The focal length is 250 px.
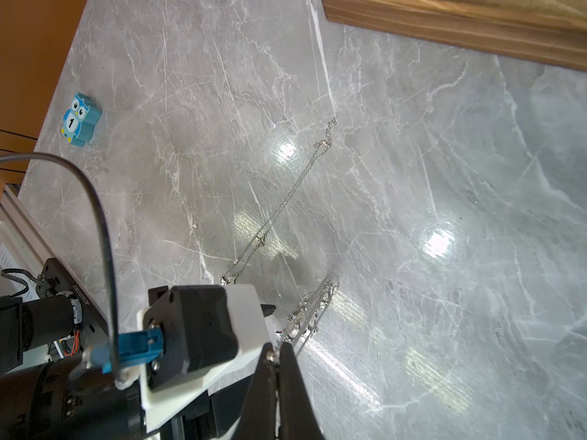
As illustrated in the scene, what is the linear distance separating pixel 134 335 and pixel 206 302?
29mm

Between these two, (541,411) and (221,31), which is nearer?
(541,411)

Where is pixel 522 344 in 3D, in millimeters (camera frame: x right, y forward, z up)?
(181, 211, -92)

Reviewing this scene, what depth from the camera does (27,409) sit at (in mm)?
117

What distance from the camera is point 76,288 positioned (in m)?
0.381

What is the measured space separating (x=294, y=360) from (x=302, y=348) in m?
0.200

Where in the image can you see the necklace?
[307,309]

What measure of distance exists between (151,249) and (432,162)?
354 mm

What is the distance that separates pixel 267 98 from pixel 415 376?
30.3cm

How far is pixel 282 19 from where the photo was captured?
280 millimetres

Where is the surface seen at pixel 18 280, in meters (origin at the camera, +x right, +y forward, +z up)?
(-0.474, 0.393, -0.097)

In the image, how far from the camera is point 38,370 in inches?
5.24

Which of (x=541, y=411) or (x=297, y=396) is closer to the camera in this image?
(x=297, y=396)

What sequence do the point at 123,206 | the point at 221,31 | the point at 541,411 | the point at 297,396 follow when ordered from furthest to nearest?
1. the point at 123,206
2. the point at 221,31
3. the point at 541,411
4. the point at 297,396

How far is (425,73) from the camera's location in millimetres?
235

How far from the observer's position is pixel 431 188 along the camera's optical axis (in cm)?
23.2

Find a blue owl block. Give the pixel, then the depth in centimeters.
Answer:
[83, 116], 36.4 centimeters

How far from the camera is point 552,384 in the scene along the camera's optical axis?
0.205 metres

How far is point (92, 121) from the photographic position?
1.231ft
